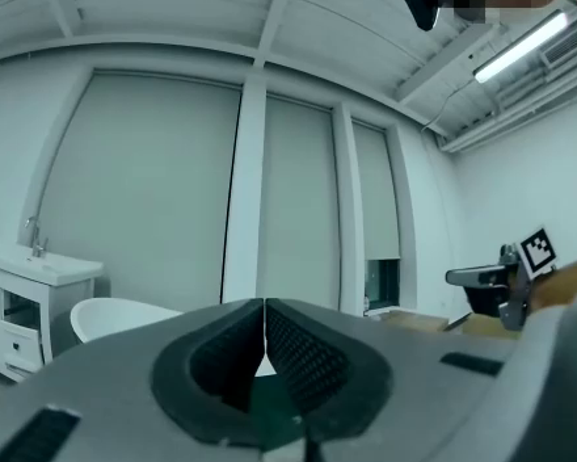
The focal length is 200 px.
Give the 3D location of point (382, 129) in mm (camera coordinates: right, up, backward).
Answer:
(1213, 1228, -2202)

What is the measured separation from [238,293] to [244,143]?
109.3cm

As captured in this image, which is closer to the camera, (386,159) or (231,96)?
(231,96)

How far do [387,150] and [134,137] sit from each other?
2682mm

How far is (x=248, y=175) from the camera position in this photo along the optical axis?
1378 mm

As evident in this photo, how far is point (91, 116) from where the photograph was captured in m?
1.002

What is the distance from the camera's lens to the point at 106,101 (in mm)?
1057

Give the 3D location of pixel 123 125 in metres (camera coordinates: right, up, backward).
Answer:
(-1.336, 0.832, -1.133)

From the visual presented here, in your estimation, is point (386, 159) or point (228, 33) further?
point (386, 159)

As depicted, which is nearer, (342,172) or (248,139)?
(248,139)

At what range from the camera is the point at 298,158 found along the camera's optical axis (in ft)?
5.632

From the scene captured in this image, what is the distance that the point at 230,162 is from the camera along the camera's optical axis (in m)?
1.471

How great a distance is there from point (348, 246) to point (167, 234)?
4.732ft

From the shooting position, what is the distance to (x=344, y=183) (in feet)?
5.811

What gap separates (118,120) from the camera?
1112 millimetres

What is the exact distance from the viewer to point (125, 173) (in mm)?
1140

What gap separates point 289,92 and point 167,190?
58.34 inches

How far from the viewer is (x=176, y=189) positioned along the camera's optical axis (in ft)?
4.245

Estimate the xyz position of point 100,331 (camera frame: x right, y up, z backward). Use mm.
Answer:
(-843, -514, -651)

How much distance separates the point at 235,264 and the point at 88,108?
1876 millimetres

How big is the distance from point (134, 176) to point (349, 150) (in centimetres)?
185.1
